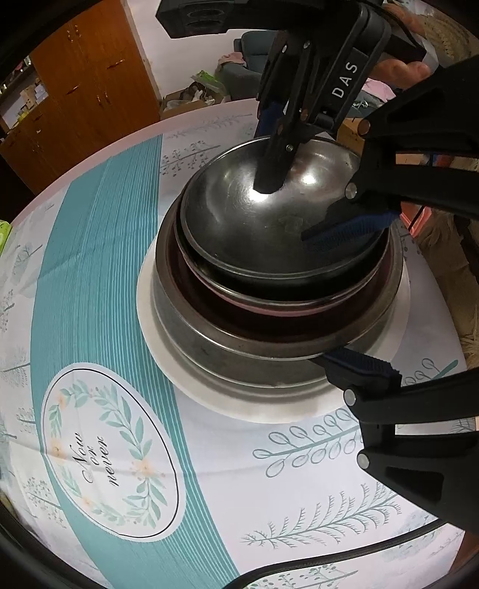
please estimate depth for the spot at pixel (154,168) about 27.7cm
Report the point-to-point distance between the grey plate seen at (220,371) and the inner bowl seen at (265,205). about 10.6cm
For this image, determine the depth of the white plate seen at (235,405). about 13.5cm
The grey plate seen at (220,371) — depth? about 13.7cm
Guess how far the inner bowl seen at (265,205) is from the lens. about 12.8cm
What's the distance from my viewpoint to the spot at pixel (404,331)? about 14.0cm
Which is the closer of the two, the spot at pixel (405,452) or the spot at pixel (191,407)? the spot at pixel (405,452)
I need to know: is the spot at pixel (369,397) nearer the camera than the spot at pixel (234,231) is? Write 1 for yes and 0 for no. 1
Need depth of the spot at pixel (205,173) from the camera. about 12.2cm
